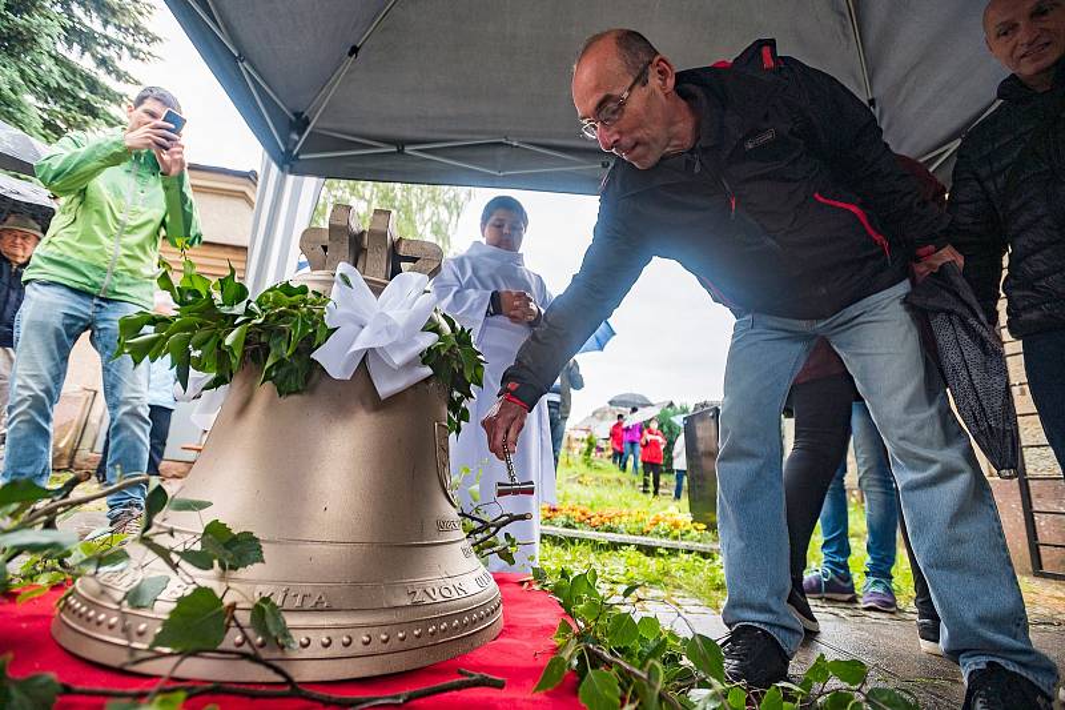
Question: Before I do anything, I need to know how wide the bronze bell near x=316, y=517 is. Roughly is fine.
Answer: 0.67 m

Question: Give the true size of the leaf garland on bell near x=273, y=337 along its longest axis. Roughly is fine.
Answer: 0.53 m

Question: The black shoe near x=1003, y=692 or the leaf garland on bell near x=273, y=337: which one is nearer the camera?
Answer: the leaf garland on bell

Question: What distance separates the white ribbon bow from the camera? Roughly is fine.
Answer: 1.00 m

